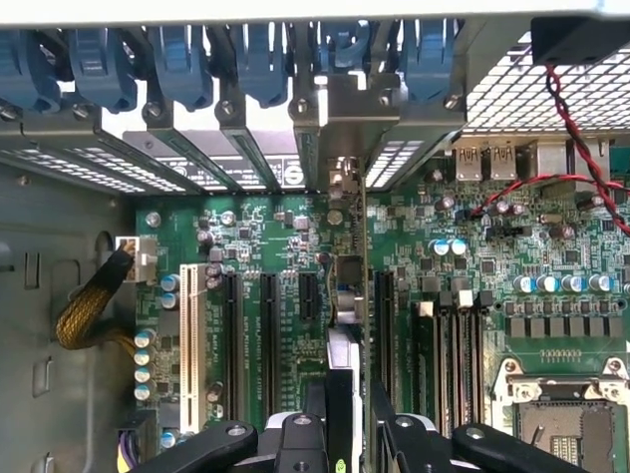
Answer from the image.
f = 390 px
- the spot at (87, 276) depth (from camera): 18.5 cm.
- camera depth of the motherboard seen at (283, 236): 21.7 cm.
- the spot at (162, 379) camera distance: 21.1 cm.
